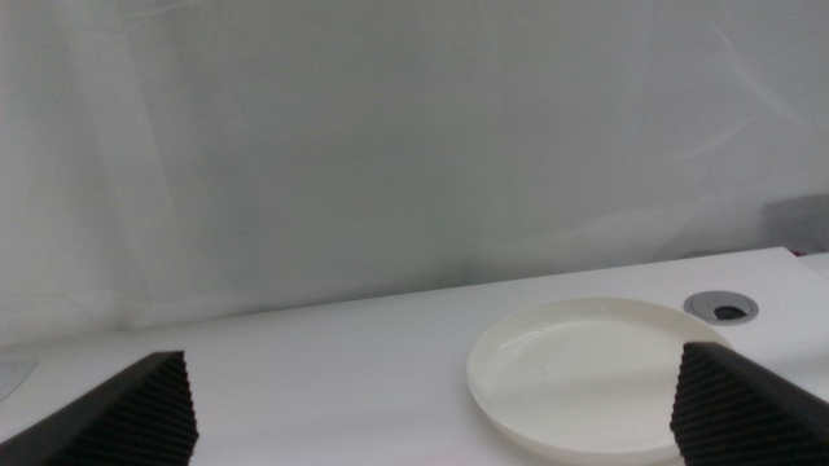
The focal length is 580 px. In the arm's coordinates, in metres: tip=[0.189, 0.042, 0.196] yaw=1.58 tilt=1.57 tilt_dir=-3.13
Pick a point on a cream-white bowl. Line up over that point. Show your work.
Cream-white bowl: pixel (599, 373)
Spot straight below the gripper: below the image
Error right in the image: about 0.107 m
Error up in the image: about 0.270 m
Image right, in the arm's axes = (cos(yaw), sin(yaw)) = (cos(1.58), sin(1.58)) = (-0.009, 1.000)
Image up, in the arm's axes = (-sin(yaw), cos(yaw)) = (-1.000, -0.009)
Move = error right * image right + error up * image up = 0.107 * (-0.009, 1.000) + 0.270 * (-1.000, -0.009) = (-0.271, 0.105) m
Goal = tip + move = (0.189, 0.042) + (-0.271, 0.105) = (-0.082, 0.147) m
Distance to move = sqrt((-0.271)^2 + 0.105^2) = 0.291 m
Lined up to begin with (within 0.02 m)? 0.291 >= 0.02, so no
